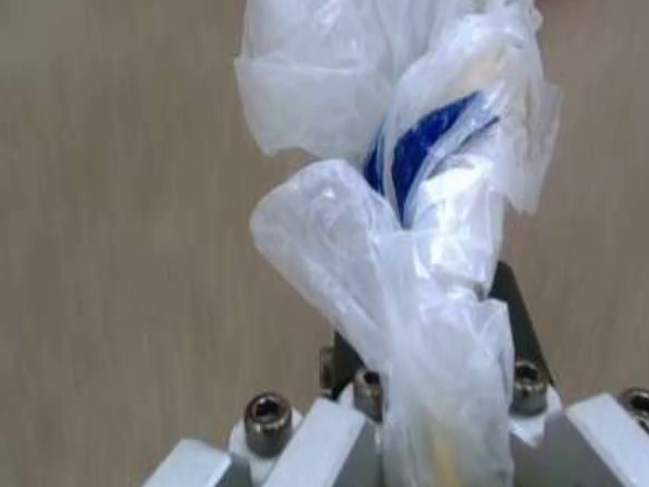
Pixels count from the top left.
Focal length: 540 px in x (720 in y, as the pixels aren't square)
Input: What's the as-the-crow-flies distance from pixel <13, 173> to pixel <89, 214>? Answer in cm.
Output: 8
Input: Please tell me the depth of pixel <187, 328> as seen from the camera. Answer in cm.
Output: 35
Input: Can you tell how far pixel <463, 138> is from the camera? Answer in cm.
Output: 11
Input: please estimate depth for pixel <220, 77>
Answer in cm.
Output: 44
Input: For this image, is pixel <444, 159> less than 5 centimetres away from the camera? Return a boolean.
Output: False
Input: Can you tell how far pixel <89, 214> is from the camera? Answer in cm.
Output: 40
